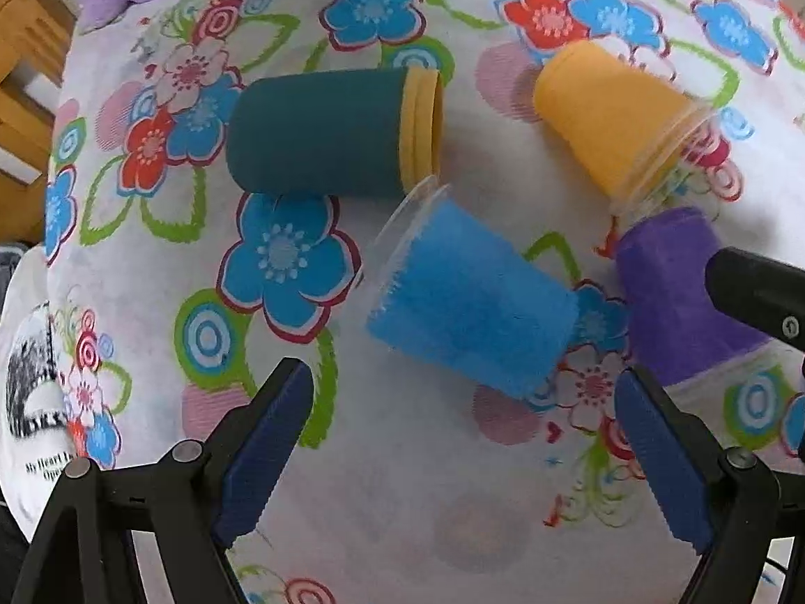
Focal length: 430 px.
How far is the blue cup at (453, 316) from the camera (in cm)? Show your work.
Actual size ≈ 5.5 cm
Endpoints: (419, 359), (511, 247)
Apparent size = √((511 - 419)² + (359 - 247)²) = 145 px
Depth = focal length × actual size / apparent size = 430 × 5.5 / 145 = 16.3 cm
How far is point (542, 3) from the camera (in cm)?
26.7
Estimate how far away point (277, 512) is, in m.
0.180
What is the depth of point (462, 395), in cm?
19.9
